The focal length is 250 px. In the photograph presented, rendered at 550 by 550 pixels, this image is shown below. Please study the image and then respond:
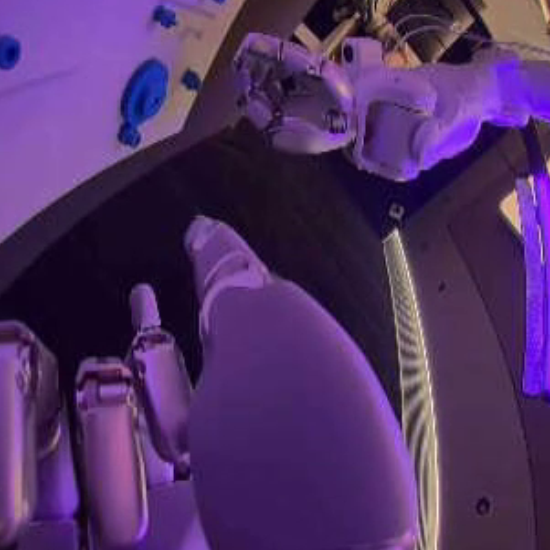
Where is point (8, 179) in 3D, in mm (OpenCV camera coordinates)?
(-185, -70, 106)

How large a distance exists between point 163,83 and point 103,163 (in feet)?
0.324

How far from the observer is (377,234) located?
276.4cm

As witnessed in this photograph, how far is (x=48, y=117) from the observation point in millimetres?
119

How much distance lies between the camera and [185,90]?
0.306 m

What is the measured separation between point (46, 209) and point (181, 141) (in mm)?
305

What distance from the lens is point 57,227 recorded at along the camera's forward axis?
0.684 feet

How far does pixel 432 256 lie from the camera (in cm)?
206.2

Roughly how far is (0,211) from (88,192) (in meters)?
0.136

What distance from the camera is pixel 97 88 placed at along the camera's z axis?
0.154m

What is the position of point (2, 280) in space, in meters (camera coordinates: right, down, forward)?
(-0.262, -0.012, 0.144)

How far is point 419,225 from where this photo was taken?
2445 mm

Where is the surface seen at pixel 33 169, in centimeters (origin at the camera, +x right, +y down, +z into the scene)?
(-18.1, -8.1, 12.9)

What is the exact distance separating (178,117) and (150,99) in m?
0.141

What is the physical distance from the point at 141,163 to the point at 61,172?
178 mm

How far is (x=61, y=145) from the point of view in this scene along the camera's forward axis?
0.148 metres

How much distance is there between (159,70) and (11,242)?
197mm

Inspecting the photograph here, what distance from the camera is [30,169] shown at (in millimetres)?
124
